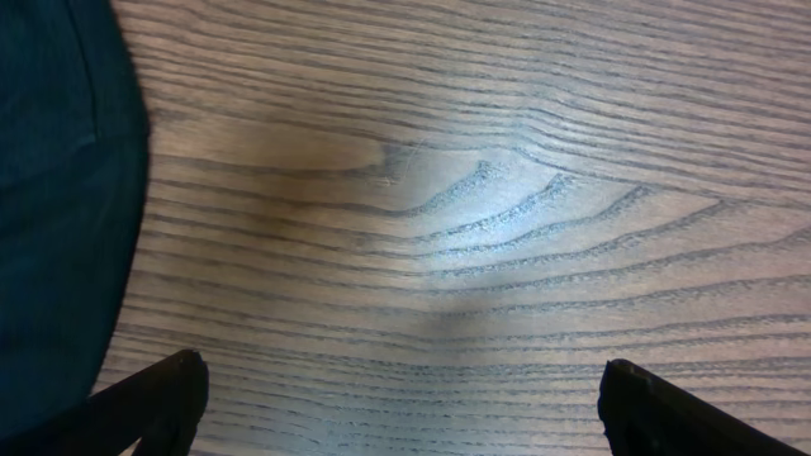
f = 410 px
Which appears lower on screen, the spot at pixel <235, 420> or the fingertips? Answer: The spot at pixel <235, 420>
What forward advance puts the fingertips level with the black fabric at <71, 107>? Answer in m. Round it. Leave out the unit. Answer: 0.07
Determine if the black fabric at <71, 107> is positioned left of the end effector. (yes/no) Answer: Yes
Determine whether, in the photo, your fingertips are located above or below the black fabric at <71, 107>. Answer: Below
